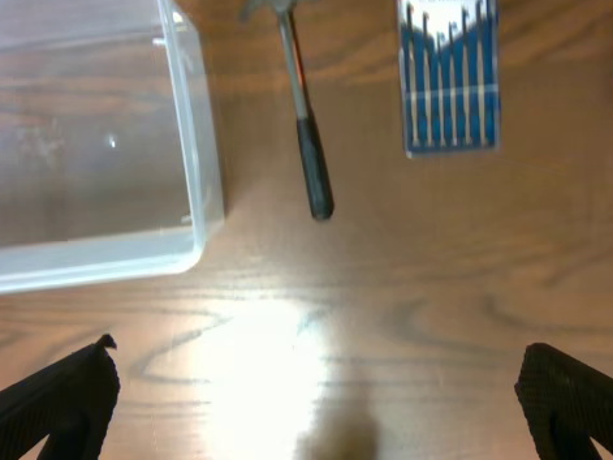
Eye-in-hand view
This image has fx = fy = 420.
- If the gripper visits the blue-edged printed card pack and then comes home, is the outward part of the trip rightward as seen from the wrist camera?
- Yes.
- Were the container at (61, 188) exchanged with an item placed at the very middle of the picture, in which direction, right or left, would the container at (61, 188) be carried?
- Right.
